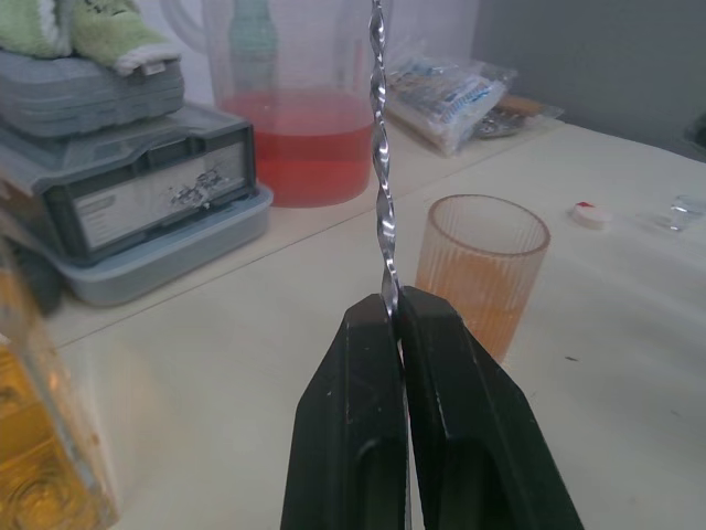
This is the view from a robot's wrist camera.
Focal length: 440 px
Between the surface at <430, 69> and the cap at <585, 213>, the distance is 0.32 m.
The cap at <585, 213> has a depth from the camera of 0.43 m.
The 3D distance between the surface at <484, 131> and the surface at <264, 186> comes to 0.36 m.
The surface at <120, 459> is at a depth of 0.21 m.
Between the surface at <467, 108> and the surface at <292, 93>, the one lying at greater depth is the surface at <467, 108>.
